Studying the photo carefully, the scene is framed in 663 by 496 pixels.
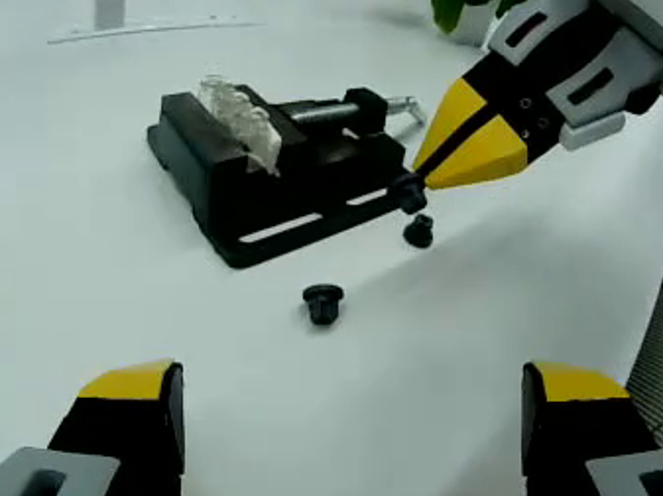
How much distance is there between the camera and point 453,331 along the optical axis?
203mm

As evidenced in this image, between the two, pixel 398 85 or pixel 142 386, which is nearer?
pixel 142 386

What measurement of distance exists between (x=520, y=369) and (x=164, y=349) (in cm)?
16.8

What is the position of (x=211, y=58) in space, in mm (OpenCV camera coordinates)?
(-129, -197, 394)

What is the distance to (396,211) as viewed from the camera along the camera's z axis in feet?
0.873

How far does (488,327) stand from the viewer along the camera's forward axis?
209 mm

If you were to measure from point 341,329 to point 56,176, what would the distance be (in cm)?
19.2

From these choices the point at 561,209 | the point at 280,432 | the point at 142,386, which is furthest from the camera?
the point at 561,209

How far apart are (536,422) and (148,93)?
348 millimetres

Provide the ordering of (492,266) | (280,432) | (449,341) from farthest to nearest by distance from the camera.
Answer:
(492,266), (449,341), (280,432)

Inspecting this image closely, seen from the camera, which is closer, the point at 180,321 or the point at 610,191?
the point at 180,321

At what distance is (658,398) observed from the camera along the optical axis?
188mm

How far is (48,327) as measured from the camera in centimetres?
14.9

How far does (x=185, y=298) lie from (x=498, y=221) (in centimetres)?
21.6

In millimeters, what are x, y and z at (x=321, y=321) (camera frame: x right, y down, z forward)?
(-4, 33, 185)

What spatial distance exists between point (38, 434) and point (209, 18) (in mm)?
552

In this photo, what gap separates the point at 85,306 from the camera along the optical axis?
6.42 inches

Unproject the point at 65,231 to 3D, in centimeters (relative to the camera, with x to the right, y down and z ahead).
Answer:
(-14.1, -0.4, 18.9)

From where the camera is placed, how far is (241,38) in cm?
45.8

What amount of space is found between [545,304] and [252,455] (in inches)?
7.40

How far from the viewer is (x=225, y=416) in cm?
14.7

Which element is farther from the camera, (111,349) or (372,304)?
(372,304)

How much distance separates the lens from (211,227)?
208 millimetres
